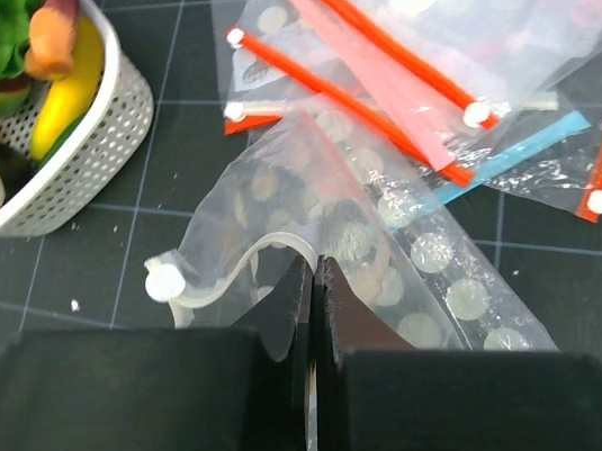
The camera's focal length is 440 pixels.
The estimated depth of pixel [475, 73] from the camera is 32 centimetres.
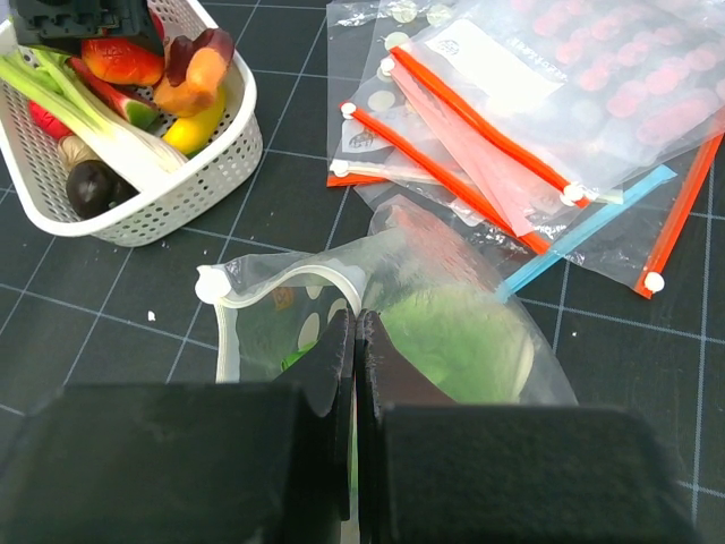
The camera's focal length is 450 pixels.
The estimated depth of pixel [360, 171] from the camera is 44 centimetres.
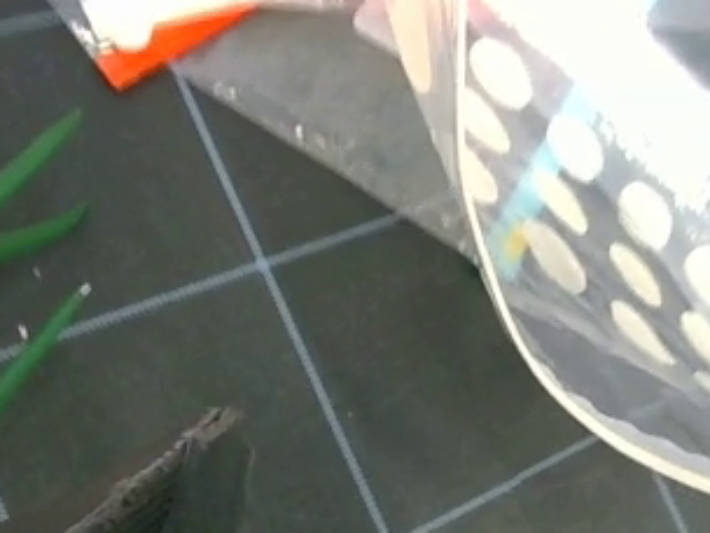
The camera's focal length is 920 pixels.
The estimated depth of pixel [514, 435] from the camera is 33 centimetres.
